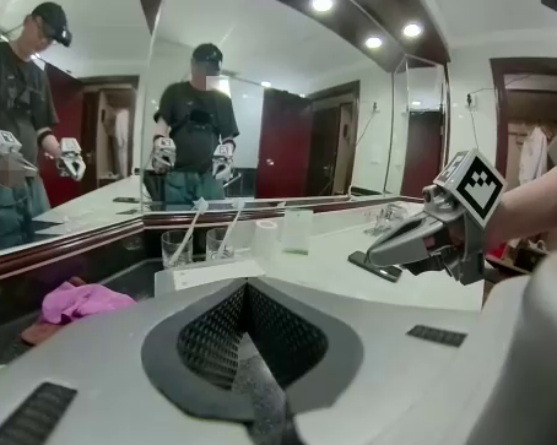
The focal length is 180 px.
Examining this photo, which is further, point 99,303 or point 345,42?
point 345,42

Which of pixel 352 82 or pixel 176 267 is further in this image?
pixel 352 82

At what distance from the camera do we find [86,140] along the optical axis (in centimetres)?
126.1

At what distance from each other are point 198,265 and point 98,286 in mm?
209

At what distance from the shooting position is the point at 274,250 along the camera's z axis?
22.59 inches

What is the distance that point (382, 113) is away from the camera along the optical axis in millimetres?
1413

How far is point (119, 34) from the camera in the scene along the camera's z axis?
665mm

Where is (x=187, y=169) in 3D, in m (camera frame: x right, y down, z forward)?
(-0.542, -0.304, 0.981)

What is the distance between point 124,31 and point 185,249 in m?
1.870

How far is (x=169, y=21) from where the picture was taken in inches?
29.11

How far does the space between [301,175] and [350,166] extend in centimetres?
72.6

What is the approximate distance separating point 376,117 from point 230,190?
2.155 metres

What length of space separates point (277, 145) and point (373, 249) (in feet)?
6.647

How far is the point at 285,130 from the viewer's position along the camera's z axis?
203.3cm

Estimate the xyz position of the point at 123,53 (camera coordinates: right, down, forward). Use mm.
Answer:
(-1458, -1592, 905)

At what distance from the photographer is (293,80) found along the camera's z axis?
6.164 ft

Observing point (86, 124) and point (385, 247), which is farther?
point (86, 124)

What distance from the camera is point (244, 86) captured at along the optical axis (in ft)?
5.599

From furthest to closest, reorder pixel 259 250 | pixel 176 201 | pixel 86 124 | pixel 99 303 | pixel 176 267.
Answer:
pixel 86 124 > pixel 176 201 > pixel 259 250 > pixel 176 267 > pixel 99 303

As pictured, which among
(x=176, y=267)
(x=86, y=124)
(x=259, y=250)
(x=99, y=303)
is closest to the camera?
(x=99, y=303)

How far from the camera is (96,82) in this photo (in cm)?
102.7

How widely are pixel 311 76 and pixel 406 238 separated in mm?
2340

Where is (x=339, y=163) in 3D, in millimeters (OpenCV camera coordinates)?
(695, -634, 1994)
